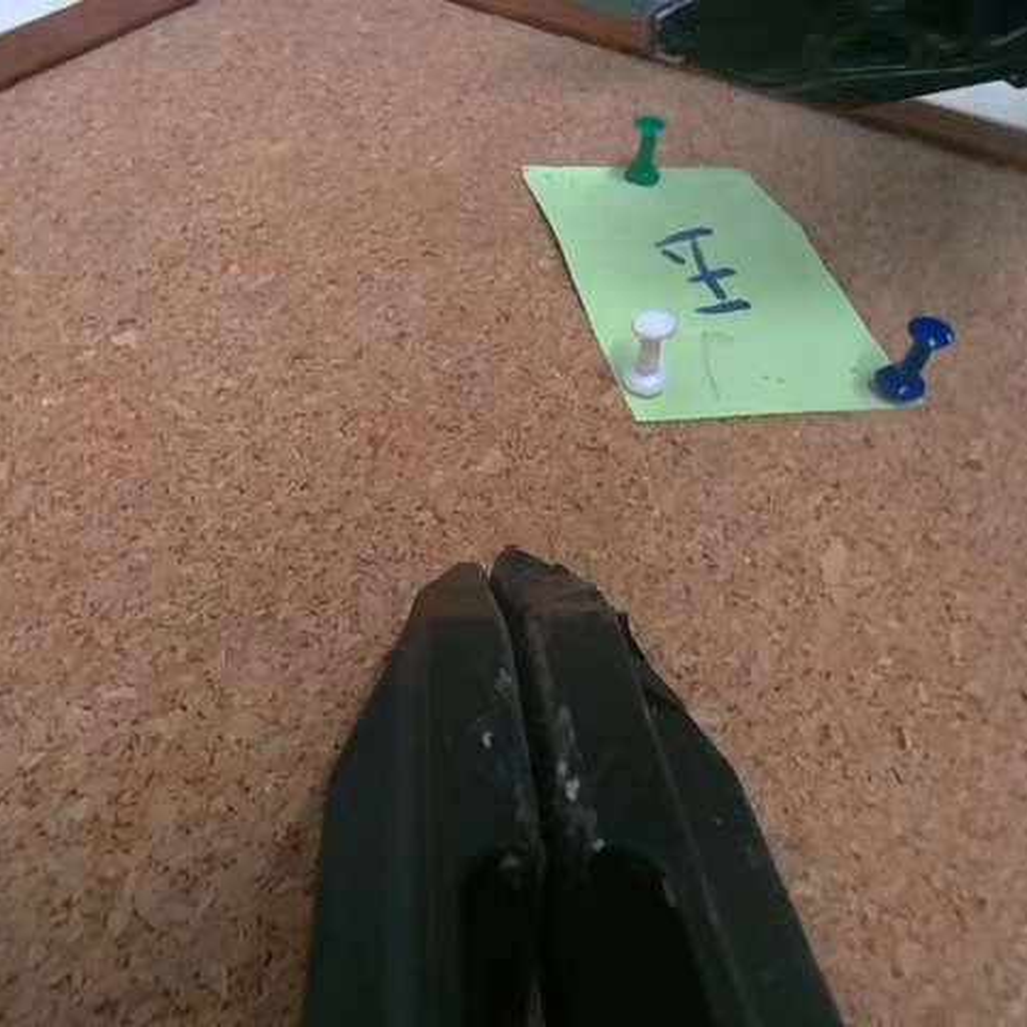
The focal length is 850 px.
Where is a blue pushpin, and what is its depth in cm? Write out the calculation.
Location: (908, 358)
Endpoints: (890, 401), (935, 318)
Span in the image = √((935 - 890)² + (401 - 318)²) = 94 px
Real span ≈ 1.5 cm
Depth = focal length × real span / span in the image = 850 × 1.5 / 94 = 13.6 cm
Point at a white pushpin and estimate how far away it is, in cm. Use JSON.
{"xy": [651, 349], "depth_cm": 13.1}
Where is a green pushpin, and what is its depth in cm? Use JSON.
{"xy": [647, 150], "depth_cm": 17.6}
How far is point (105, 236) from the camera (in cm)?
15.2
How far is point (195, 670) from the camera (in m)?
0.099
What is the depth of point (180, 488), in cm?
11.6
